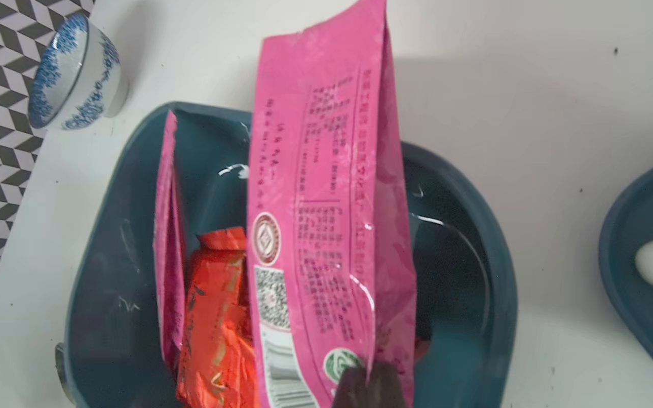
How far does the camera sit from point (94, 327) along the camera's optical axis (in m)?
0.220

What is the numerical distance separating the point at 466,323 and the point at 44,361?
1.368 ft

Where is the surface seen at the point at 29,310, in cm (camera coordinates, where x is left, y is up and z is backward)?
(34.7, -11.4, -41.1)

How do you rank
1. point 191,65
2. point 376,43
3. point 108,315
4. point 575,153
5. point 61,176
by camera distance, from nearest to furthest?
point 376,43 < point 575,153 < point 108,315 < point 191,65 < point 61,176

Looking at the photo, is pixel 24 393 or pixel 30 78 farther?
pixel 30 78

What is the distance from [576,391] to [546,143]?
0.102 metres

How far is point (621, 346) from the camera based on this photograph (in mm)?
138

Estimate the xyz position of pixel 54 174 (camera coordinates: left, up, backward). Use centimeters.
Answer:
(36.0, 3.8, -45.2)

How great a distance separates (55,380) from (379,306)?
401mm

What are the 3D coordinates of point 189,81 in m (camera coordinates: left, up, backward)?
(0.138, 0.117, -0.339)

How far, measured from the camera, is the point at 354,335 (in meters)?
0.089

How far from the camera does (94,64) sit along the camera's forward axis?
33.4cm

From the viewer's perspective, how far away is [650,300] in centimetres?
13.2

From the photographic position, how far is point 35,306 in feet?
1.329

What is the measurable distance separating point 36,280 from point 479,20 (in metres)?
0.525

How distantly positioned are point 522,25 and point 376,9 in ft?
0.465

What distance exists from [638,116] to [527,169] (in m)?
0.049

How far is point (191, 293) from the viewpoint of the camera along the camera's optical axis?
192 millimetres

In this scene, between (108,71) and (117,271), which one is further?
(108,71)

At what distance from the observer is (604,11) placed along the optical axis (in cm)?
16.5

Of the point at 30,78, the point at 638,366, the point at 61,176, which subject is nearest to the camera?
the point at 638,366

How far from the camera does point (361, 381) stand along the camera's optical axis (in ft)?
0.278

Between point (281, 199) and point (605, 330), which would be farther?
point (605, 330)
